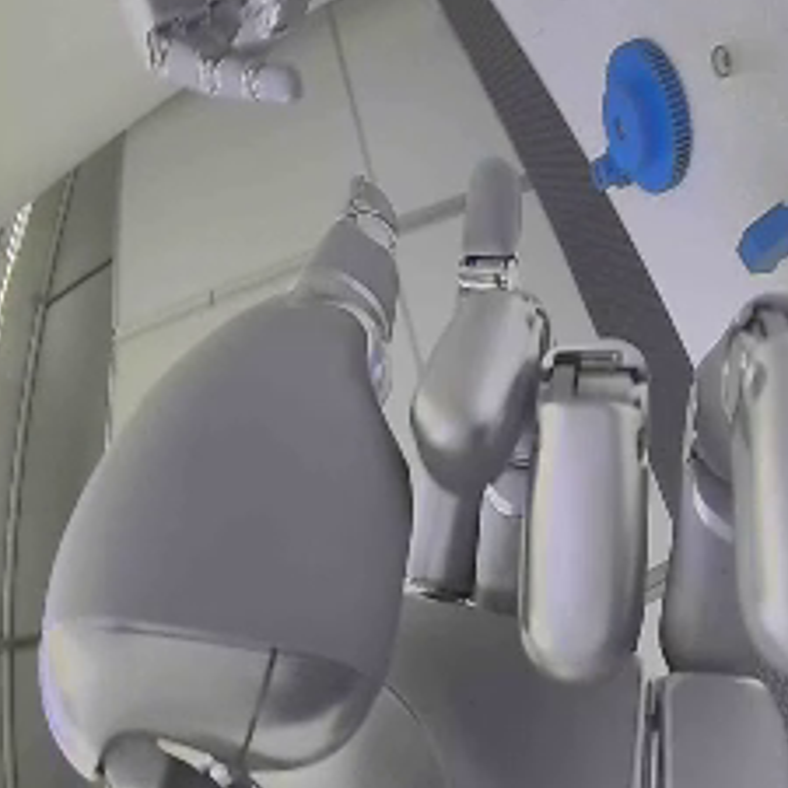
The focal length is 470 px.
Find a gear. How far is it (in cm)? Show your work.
Location: (649, 117)
Edge pixels: (638, 185), (658, 47)
Apparent size = sqrt((658 - 638)^2 + (185 - 47)^2) = 139 px
Physical size ≈ 5.3 cm
Depth = focal length * physical size / apparent size = 470 * 5.3 / 139 = 17.9 cm
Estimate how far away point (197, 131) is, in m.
1.433
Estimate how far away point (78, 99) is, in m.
1.246
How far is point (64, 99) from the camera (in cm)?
121.3
